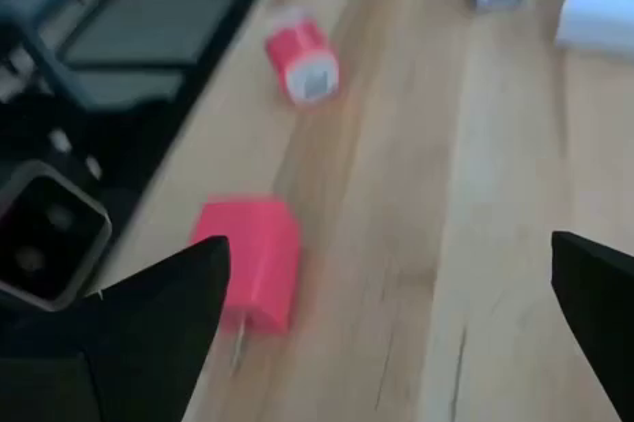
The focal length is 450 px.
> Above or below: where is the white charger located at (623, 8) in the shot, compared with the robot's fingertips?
above
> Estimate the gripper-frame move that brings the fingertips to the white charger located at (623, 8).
10.6 cm right, 5.9 cm up, 11.2 cm forward
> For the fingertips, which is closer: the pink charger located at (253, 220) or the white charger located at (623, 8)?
pink charger
